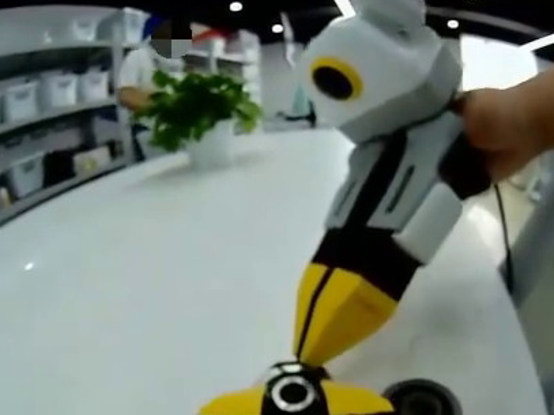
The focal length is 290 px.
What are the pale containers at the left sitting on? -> Shelves
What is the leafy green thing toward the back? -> A potted plant
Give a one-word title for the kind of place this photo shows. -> Workshop
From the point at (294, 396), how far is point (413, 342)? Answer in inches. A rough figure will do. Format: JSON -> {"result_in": 3}
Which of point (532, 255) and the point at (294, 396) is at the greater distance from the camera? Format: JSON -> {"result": "point (532, 255)"}
